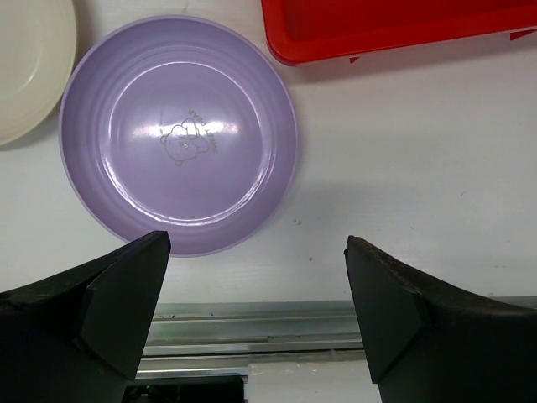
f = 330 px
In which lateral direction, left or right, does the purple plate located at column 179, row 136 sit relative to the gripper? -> Left
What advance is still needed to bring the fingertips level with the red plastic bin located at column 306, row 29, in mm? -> 215 mm
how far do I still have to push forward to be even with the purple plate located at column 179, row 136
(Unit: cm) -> 15.2 cm
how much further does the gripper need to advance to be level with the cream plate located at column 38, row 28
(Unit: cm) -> 20.5 cm
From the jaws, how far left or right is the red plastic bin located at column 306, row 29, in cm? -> 3.7 cm right
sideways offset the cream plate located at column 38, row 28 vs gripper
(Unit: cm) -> 19.0 cm left
